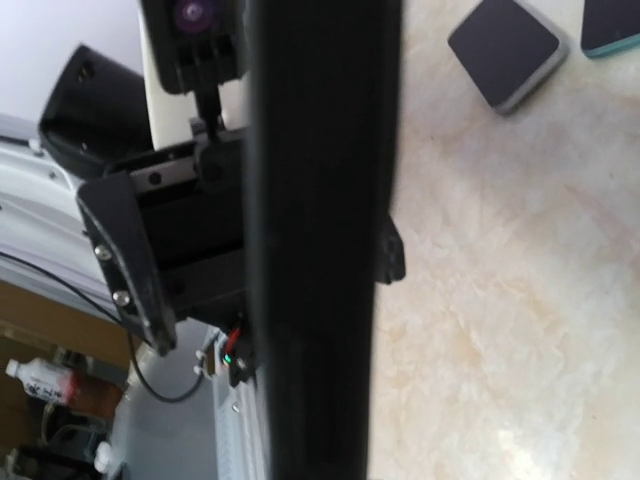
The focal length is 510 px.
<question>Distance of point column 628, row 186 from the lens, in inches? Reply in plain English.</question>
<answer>The picture puts point column 628, row 186 at a depth of 9.9 in.</answer>
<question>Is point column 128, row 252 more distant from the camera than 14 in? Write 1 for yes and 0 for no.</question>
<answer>0</answer>
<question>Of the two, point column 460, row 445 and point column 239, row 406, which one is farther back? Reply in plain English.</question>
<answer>Seen from the camera, of point column 460, row 445 and point column 239, row 406 the further one is point column 239, row 406.</answer>
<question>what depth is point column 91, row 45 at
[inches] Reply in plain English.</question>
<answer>The range from the camera to point column 91, row 45 is 24.3 in.</answer>
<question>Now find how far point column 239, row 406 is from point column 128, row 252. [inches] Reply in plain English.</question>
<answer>The real-world distance between point column 128, row 252 and point column 239, row 406 is approximately 15.9 in.</answer>
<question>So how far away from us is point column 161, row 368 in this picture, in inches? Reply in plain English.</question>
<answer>The camera is separated from point column 161, row 368 by 31.7 in.</answer>
